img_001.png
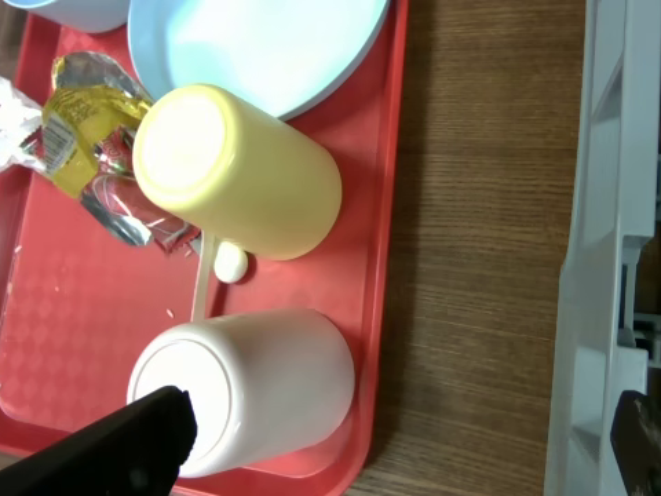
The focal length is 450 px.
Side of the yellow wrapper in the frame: left.
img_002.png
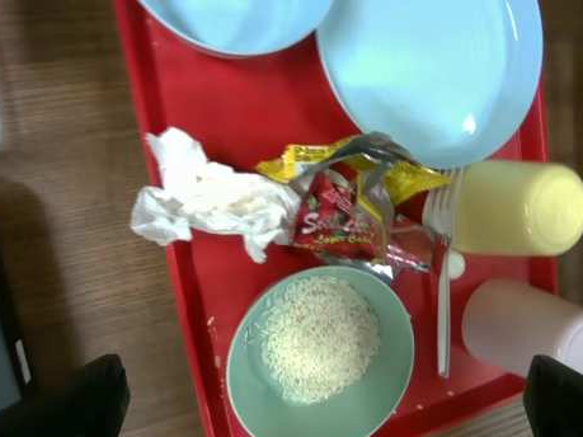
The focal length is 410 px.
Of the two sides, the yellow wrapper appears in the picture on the right.
